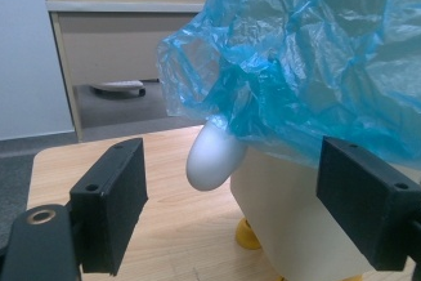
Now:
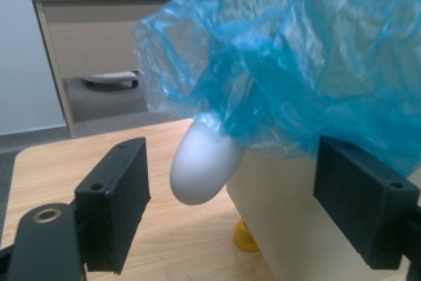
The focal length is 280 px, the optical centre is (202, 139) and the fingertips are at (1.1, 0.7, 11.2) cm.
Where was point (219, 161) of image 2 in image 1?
[226, 154]
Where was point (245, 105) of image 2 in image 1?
[247, 110]
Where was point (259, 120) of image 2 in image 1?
[257, 121]
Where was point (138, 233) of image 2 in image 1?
[147, 229]
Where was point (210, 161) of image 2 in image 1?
[219, 154]
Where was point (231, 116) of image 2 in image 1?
[235, 119]
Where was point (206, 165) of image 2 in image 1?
[213, 157]
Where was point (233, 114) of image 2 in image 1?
[237, 117]
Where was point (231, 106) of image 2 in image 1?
[236, 110]
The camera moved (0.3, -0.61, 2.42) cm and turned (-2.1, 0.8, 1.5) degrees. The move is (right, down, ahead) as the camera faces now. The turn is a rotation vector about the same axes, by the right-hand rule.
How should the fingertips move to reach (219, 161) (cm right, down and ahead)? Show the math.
In image 1: (226, 154)
Lens distortion: small
With the camera's turn undone = (226, 154) rotated by (2.1, -0.8, -1.5) degrees = (222, 143)
Parallax in y = 143 - 161 = -18 px
Pixels from centre = 143 - 139 = 4 px
Depth = (focal length × move down - pixels from centre × move ahead) / parallax = (280 × (-0.61) - 4 × 2.42) / (-18) = (-170.8 - 9.68) / (-18) = -180.48 / (-18) = 10.0 cm
Right of the camera = (x - centre x) × depth / focal length = (219 - 202) × 10.0 / 280 = 0.6 cm
Down from the camera = (y - centre y) × depth / focal length = (161 - 139) × 10.0 / 280 = 0.8 cm
From the fingertips = (right, down, depth) - fingertips = (0.6, 0.8, 10.0) - (1.1, 0.7, 11.2) = (-0.5, 0.1, -1.2) cm
Between the fingers? yes
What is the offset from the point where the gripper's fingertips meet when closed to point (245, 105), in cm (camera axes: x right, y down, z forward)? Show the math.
In image 1: (247, 110)
Lens distortion: small
With the camera's turn undone = (247, 110) rotated by (2.1, -0.8, -1.5) degrees = (242, 99)
Parallax in y = 99 - 105 = -6 px, too small to triangulate
Depth ≈ 10.2 cm
Right of the camera = (x - centre x) × depth / focal length = (245 - 202) × 10.2 / 280 = 1.6 cm
Down from the camera = (y - centre y) × depth / focal length = (105 - 139) × 10.2 / 280 = -1.2 cm
From the fingertips = (right, down, depth) - fingertips = (1.6, -1.2, 10.2) - (1.1, 0.7, 11.2) = (0.5, -1.9, -1.0) cm
Between the fingers? no
